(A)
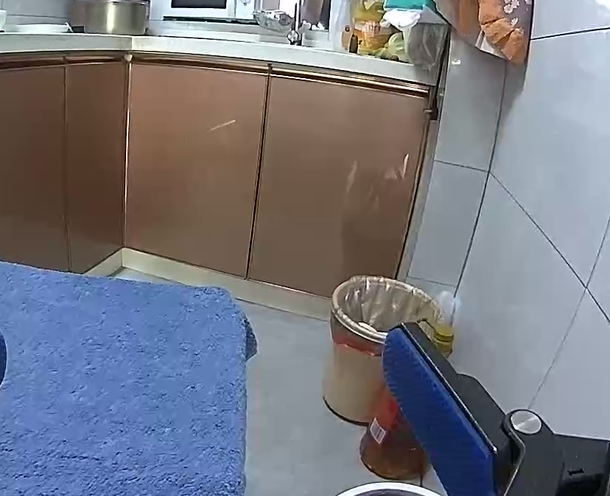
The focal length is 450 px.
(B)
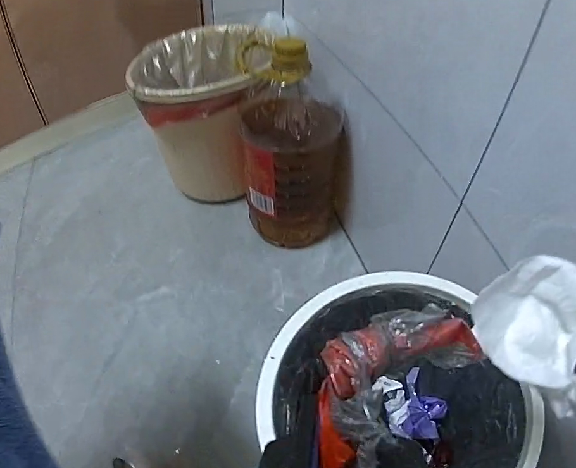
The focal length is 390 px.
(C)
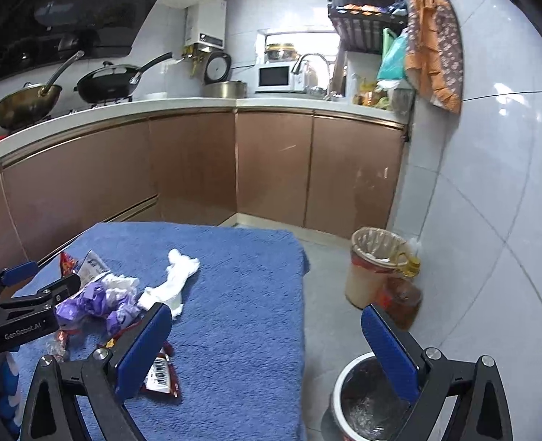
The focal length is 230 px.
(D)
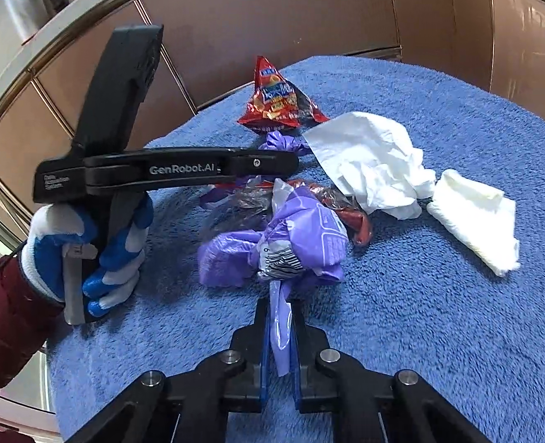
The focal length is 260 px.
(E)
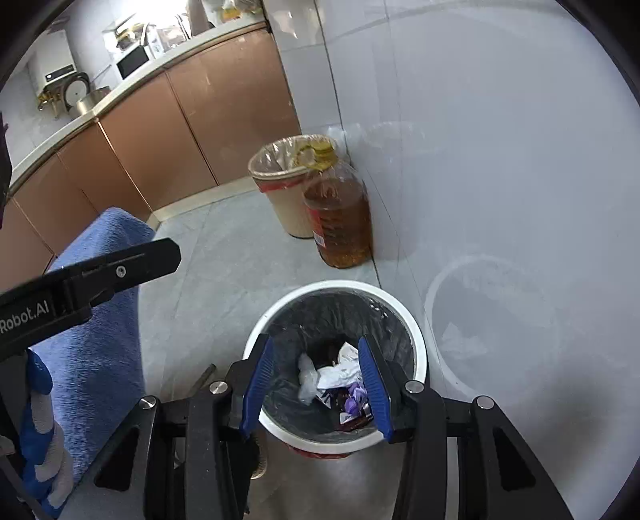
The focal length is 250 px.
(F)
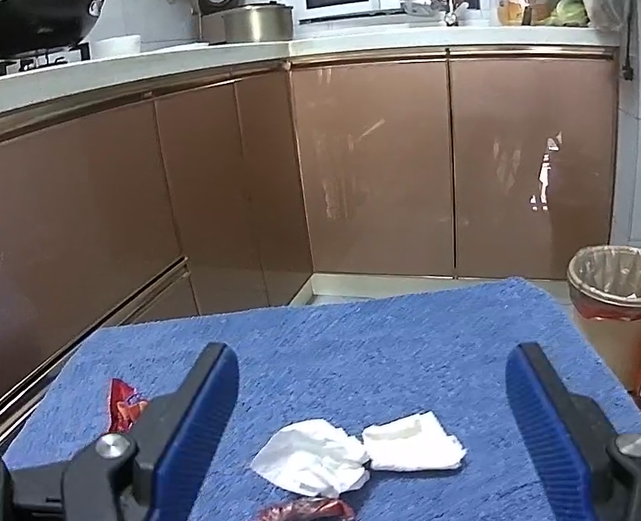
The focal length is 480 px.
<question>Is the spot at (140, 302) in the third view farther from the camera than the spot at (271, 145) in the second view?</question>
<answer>no</answer>
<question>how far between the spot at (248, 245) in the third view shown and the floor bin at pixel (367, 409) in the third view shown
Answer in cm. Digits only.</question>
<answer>57.6</answer>
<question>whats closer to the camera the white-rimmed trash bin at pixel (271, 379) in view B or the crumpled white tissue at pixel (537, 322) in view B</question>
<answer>crumpled white tissue</answer>
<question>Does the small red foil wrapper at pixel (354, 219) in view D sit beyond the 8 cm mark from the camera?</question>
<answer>yes</answer>
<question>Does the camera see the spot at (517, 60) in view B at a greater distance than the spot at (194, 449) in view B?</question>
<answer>no</answer>
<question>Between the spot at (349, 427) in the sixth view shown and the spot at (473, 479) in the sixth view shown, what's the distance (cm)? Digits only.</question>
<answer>11.9</answer>
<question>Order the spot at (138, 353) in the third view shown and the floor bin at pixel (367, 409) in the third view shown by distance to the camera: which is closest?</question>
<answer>spot at (138, 353) in the third view shown</answer>
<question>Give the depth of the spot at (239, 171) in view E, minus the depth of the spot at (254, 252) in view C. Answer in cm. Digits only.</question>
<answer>58.4</answer>
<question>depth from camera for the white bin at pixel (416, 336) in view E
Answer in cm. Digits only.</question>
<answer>30.0</answer>
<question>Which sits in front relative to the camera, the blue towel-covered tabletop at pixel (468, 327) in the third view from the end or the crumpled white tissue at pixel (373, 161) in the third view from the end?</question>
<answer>blue towel-covered tabletop</answer>
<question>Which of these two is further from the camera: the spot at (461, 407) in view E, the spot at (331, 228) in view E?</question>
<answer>spot at (331, 228) in view E</answer>
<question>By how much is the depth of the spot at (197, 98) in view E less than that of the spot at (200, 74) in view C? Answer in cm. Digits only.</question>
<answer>76.3</answer>
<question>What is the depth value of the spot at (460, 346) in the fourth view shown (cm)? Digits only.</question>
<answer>9.4</answer>
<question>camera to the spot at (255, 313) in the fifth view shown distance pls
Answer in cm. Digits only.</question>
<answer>69.9</answer>
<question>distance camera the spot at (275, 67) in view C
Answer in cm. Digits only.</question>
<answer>147.7</answer>
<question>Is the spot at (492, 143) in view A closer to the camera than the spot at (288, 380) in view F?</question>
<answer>no</answer>
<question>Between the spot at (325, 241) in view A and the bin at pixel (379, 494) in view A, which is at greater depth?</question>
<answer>spot at (325, 241) in view A</answer>
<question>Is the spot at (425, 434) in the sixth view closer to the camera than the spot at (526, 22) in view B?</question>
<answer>no</answer>
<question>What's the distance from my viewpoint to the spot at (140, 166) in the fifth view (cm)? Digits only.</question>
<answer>88.8</answer>
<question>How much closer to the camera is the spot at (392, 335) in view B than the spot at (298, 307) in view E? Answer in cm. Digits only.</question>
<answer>26.5</answer>
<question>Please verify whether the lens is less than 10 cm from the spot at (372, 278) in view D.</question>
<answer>no</answer>
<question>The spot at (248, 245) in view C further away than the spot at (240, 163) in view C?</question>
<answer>no</answer>
